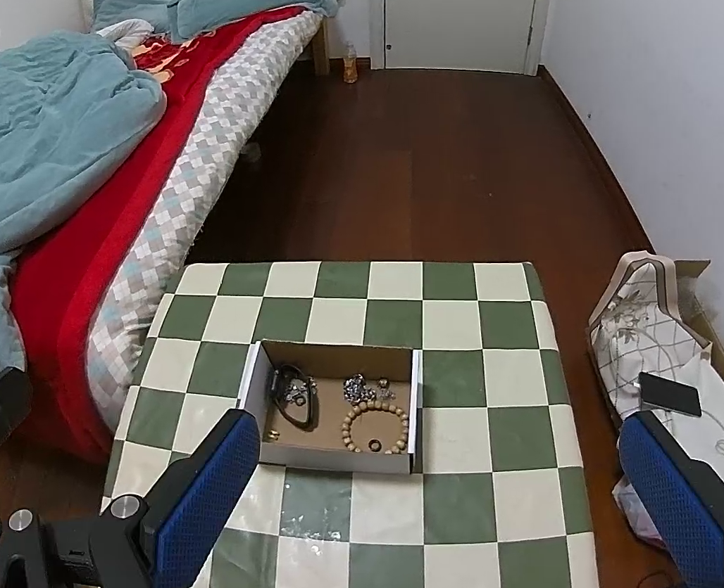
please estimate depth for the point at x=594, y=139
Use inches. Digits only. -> 58.4
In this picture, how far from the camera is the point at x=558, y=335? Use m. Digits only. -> 1.026
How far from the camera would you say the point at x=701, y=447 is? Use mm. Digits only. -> 564
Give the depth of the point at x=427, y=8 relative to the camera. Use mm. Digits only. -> 1862
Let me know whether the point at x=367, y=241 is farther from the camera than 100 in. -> No.
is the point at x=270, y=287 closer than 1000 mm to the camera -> Yes.
